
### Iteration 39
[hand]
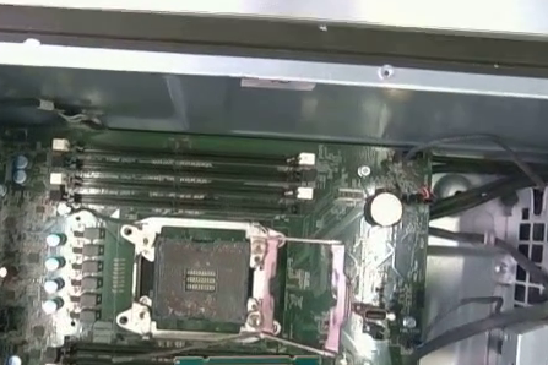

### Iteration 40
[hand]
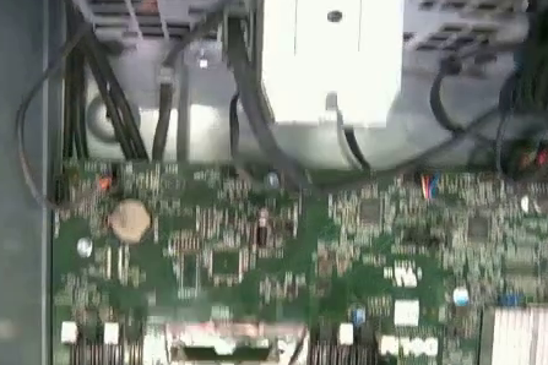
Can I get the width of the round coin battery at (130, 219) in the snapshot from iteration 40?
2.0cm.
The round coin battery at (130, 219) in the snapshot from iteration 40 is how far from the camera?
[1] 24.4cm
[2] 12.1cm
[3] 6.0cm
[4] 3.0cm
1
